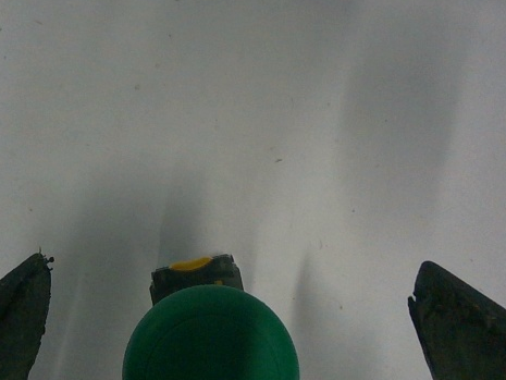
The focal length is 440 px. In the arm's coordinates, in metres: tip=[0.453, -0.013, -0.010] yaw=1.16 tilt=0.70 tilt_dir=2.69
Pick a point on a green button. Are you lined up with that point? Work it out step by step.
Green button: pixel (210, 359)
Spot straight below the gripper: (209, 261)
Error right in the image ≈ -0.004 m
Error up in the image ≈ -0.017 m
Image right, in the arm's axes = (cos(yaw), sin(yaw)) = (cos(1.16), sin(1.16)) = (0.399, 0.917)
Image up, in the arm's axes = (-sin(yaw), cos(yaw)) = (-0.917, 0.399)
Move = error right * image right + error up * image up = -0.004 * (0.399, 0.917) + (-0.017) * (-0.917, 0.399) = (0.014, -0.010) m
Goal = tip + move = (0.453, -0.013) + (0.014, -0.010) = (0.467, -0.023) m
Distance to move = sqrt(0.014^2 + (-0.010)^2) = 0.017 m
Lined up (within 0.02 m)? 0.017 < 0.02, so yes
